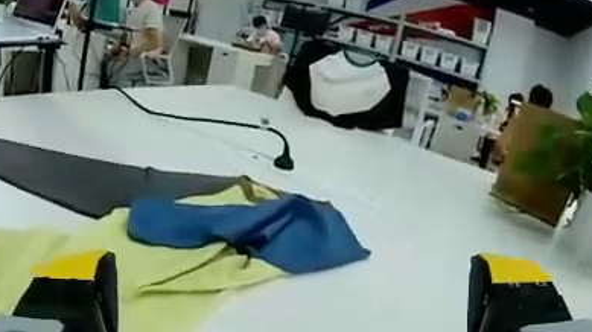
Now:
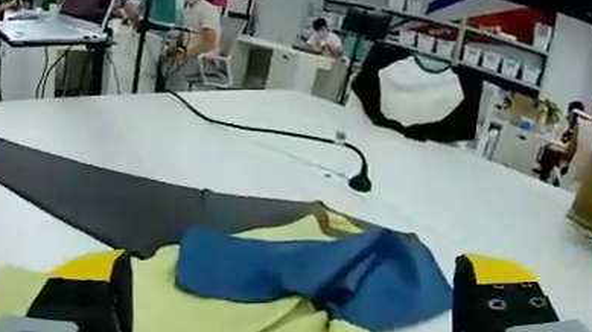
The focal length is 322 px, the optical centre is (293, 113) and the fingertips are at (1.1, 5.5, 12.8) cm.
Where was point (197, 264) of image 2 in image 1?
[144, 220]
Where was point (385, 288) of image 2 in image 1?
[299, 240]
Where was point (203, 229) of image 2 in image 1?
[148, 197]
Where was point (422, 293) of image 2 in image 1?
[331, 245]
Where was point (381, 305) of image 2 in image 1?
[295, 252]
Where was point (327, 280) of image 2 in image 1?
[248, 231]
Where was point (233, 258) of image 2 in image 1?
[172, 216]
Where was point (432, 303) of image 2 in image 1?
[342, 255]
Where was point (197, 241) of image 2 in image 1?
[143, 205]
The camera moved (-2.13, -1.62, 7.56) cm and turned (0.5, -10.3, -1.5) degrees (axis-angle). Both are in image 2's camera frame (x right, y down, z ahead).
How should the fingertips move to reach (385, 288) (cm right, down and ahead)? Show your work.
Match in image 1: (299, 240)
Lens distortion: too large to triangulate
Depth: about 24.9 cm
Right of the camera: about 8.3 cm
Down from the camera: about 15.7 cm
From the fingertips = (right, down, depth) - fingertips = (8.3, 15.7, 24.9) - (1.1, 5.5, 12.8) = (7.2, 10.2, 12.1) cm
Between the fingers? no
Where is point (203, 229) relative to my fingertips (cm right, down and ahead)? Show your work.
Match in image 1: (148, 197)
Lens distortion: noticeable, but triangulation still works here
Corrected for the turn = (148, 197) rotated by (-0.5, 10.3, 1.5) degrees = (211, 192)
Shift in y = 192 - 229 = -37 px
Pixels from centre = 192 - 113 = 79 px
Depth = (focal length * move down - pixels from centre * move ahead) / shift = (322 * (-1.62) - 79 * 7.56) / (-37) = (-521.64 - 597.24) / (-37) = -1118.88 / (-37) = 30.2 cm
Right of the camera: about -9.2 cm
Down from the camera: about 11.8 cm
From the fingertips = (right, down, depth) - fingertips = (-9.2, 11.8, 30.2) - (1.1, 5.5, 12.8) = (-10.3, 6.3, 17.4) cm
Between the fingers? no
